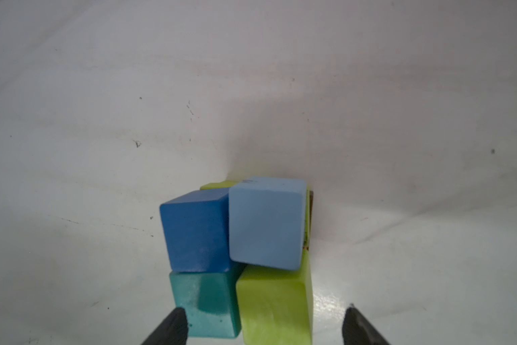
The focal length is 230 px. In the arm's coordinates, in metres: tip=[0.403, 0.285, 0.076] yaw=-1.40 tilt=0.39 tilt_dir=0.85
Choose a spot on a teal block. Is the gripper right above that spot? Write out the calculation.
Teal block: pixel (208, 304)
Where the gripper would land: (262, 317)
Gap right in the picture ≈ -0.026 m
Gap up in the picture ≈ 0.001 m
Picture right, in the arm's axes = (cos(yaw), sin(yaw)) = (cos(-1.40), sin(-1.40)) = (0.170, -0.985)
Picture up, in the arm's axes = (-sin(yaw), cos(yaw)) = (0.985, 0.170)
Move = gap right · picture right + gap up · picture up = -0.026 · (0.170, -0.985) + 0.001 · (0.985, 0.170) = (-0.003, 0.026) m
Target = tip + move = (0.403, 0.285) + (-0.003, 0.026) = (0.400, 0.311) m
Distance to move = √((-0.003)² + 0.026²) = 0.026 m
Lined up (within 0.02 m)? 0.026 ≥ 0.02, so no
